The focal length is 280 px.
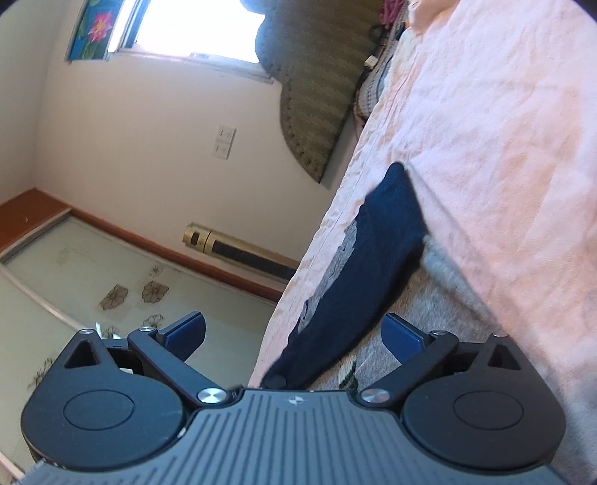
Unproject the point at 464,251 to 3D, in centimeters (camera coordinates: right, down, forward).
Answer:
(9.0, 0.1, 12.7)

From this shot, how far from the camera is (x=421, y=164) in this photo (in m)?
0.214

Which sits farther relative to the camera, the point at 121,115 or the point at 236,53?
the point at 121,115

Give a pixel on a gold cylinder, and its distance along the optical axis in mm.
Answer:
[209,239], 1293 mm

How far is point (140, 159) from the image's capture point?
135.8cm

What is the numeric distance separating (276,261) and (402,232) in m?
1.129

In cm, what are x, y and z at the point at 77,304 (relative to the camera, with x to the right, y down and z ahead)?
(-106.4, 26.9, 103.3)

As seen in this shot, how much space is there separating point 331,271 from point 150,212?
1.455 metres

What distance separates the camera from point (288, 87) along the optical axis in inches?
43.04

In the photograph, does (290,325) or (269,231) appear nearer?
(290,325)

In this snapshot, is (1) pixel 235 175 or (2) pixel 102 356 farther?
(1) pixel 235 175

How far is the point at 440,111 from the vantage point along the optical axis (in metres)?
0.196

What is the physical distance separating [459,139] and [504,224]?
0.288 feet

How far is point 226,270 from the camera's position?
1.634 metres

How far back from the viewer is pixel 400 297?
178mm

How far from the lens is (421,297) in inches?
5.95

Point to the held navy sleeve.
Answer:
(373, 254)

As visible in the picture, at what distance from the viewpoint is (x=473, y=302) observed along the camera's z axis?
0.103m

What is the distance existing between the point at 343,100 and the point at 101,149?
1.439m
